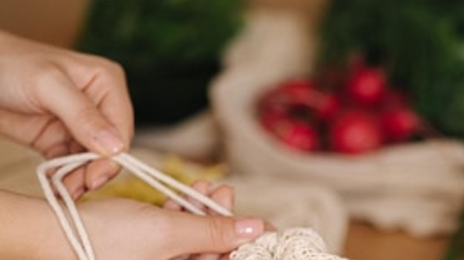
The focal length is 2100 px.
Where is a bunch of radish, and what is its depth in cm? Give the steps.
Position in the image: (340, 111)
Opposite edges: (258, 109), (421, 118)
Apparent size = sqrt((421 - 258)**2 + (118 - 109)**2) = 163 px
Real size ~ 13.2 cm
Depth = focal length * real size / apparent size = 2100 * 13.2 / 163 = 170.1 cm
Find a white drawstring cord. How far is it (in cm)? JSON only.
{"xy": [88, 254], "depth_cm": 121.9}
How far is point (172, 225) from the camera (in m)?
1.235
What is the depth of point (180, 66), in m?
1.822
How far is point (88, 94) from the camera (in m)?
1.358
